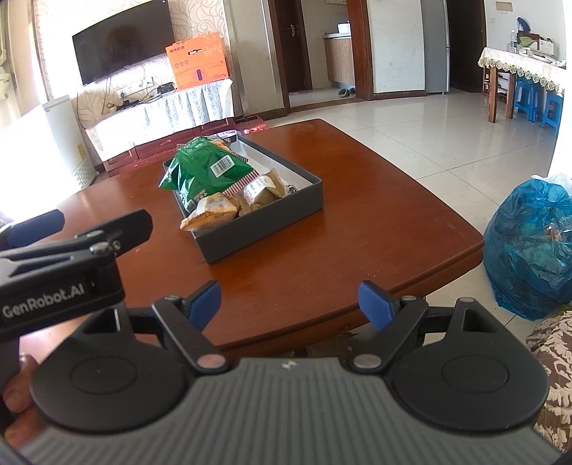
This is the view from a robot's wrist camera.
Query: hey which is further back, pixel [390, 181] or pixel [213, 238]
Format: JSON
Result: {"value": "pixel [390, 181]"}
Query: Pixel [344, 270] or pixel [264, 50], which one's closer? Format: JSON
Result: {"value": "pixel [344, 270]"}
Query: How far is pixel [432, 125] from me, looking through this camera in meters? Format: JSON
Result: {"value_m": 1.8}
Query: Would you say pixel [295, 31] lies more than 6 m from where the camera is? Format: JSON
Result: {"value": false}
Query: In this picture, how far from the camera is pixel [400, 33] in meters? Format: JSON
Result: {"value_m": 2.2}
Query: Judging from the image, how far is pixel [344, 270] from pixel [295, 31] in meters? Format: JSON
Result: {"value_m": 3.8}
